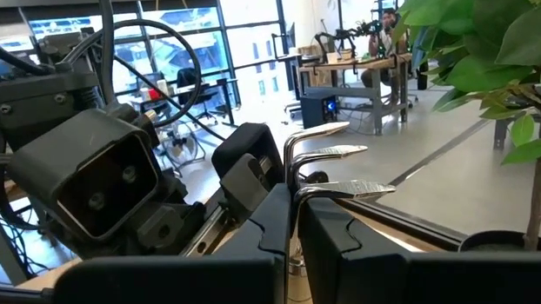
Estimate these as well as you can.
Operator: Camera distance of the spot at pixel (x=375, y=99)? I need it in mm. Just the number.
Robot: 3397
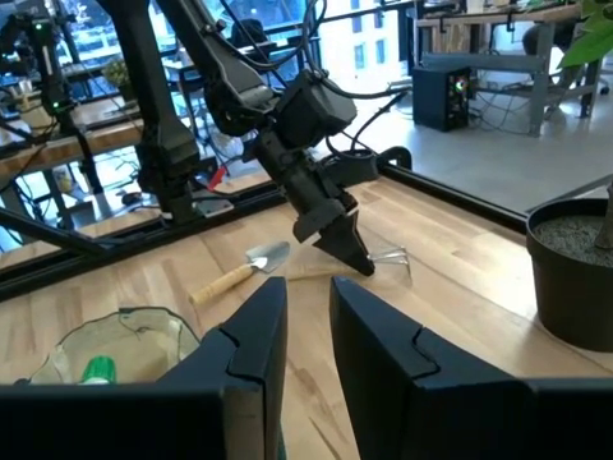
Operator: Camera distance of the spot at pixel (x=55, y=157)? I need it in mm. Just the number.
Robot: 1407
